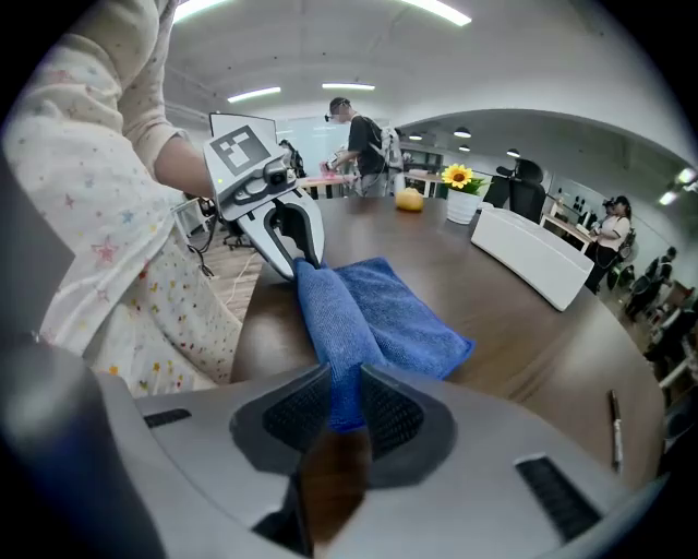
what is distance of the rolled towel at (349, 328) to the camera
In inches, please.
5.2 in
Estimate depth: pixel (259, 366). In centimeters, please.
13.6 cm
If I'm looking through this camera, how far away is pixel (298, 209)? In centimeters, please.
19.4 cm
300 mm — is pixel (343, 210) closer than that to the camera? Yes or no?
no
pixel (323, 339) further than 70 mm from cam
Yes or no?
yes
